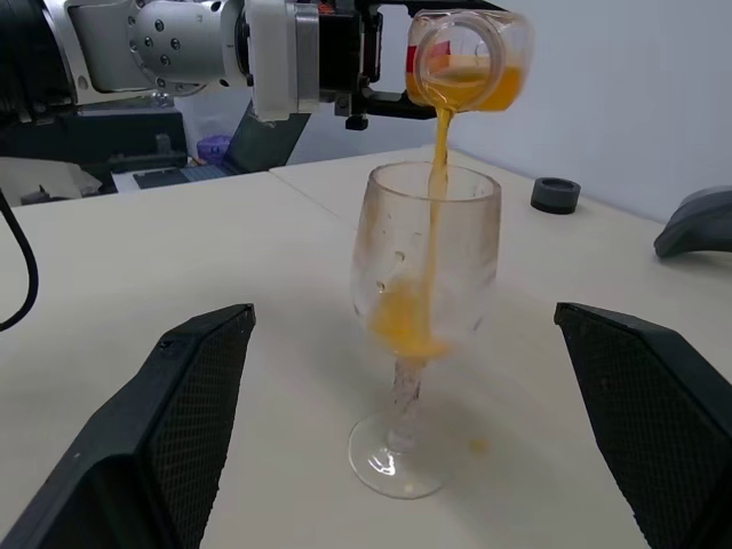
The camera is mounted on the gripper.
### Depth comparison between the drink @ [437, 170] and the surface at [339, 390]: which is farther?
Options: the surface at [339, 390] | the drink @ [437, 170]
the surface at [339, 390]

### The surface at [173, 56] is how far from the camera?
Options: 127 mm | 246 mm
246 mm

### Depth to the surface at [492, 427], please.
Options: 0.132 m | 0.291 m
0.291 m

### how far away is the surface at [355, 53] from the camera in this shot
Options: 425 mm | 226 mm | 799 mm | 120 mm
226 mm

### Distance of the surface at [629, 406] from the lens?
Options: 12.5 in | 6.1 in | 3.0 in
3.0 in

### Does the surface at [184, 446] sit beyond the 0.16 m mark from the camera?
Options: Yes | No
No

